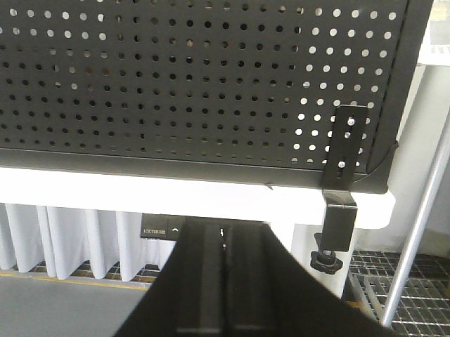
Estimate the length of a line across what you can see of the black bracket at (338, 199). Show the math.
Real size ≈ 18.1 cm
Endpoints: (327, 273), (353, 105)
Size in the image = sqrt((353 - 327)^2 + (273 - 105)^2) = 170 px
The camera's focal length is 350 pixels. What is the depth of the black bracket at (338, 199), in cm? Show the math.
Distance from the camera = focal length * real size / size in the image = 350 * 18.1 / 170 = 37.3 cm
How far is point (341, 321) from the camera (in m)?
0.065
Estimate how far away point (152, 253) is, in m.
1.338
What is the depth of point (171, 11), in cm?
31.2
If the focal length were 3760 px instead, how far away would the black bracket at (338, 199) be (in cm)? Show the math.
Distance from the camera = focal length * real size / size in the image = 3760 * 18.1 / 170 = 400.3 cm
